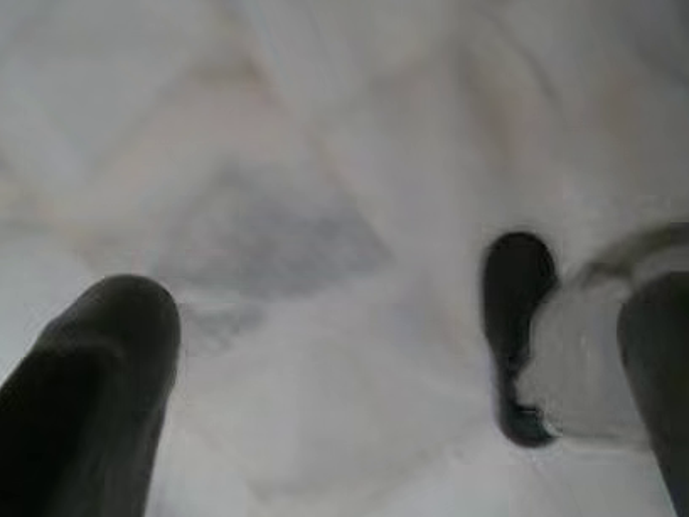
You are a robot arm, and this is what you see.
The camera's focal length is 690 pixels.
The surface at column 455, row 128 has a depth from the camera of 23.6 inches.
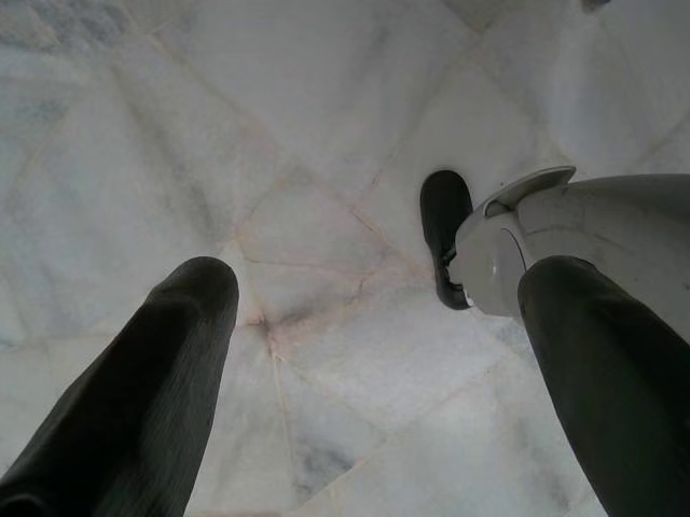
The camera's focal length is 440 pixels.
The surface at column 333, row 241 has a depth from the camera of 23.6 inches.
